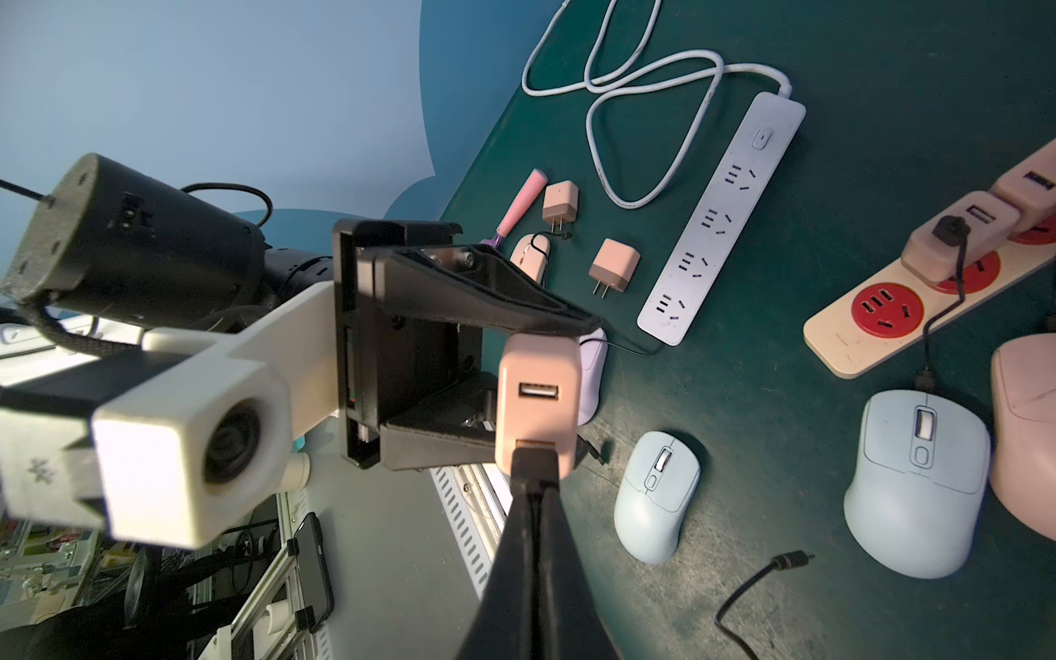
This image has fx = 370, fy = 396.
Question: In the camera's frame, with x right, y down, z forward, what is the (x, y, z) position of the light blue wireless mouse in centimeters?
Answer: (24.4, 9.8, 22.9)

